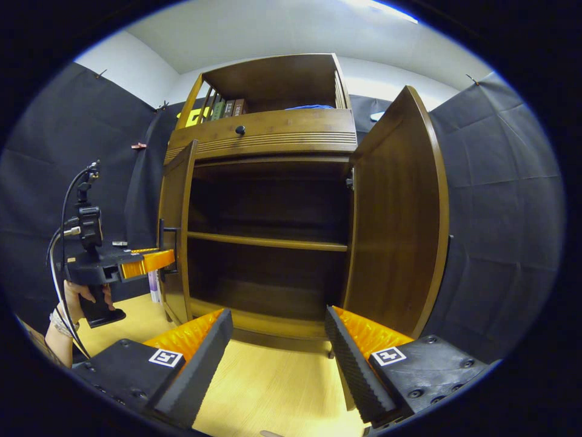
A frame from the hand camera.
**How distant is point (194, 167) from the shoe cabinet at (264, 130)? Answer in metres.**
0.227 metres

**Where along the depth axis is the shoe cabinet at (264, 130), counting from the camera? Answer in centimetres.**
44.1 centimetres

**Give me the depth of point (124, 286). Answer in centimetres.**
73.0 centimetres

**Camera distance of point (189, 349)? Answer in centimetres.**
7.4 centimetres

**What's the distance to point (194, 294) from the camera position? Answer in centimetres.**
60.4 centimetres

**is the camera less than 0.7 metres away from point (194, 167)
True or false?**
true

